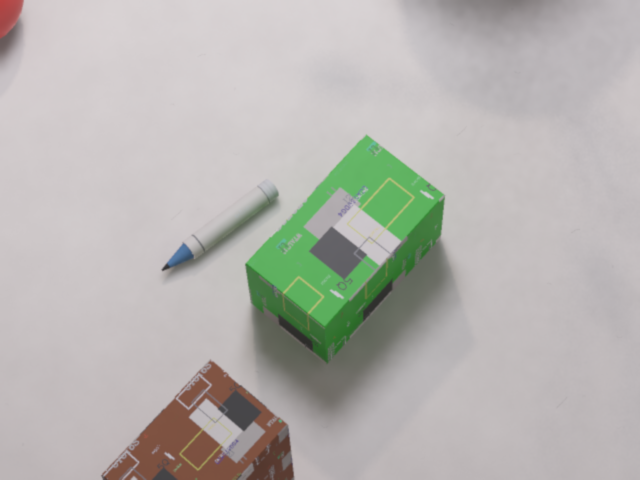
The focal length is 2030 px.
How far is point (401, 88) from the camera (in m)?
1.462
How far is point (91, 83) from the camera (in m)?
1.468
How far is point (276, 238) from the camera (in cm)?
133.8
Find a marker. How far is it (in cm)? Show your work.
Pixel: (224, 223)
Edge pixels: (162, 270), (274, 185)
Apparent size = √((274 − 162)² + (270 − 185)²) = 141 px
Real size ≈ 9.8 cm
Depth = focal length × real size / apparent size = 2030 × 9.8 / 141 = 141.1 cm
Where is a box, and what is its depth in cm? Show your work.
Pixel: (345, 248)
Edge pixels: (277, 323), (414, 171)
Apparent size = √((414 − 277)² + (323 − 171)²) = 205 px
Real size ≈ 14.1 cm
Depth = focal length × real size / apparent size = 2030 × 14.1 / 205 = 139.6 cm
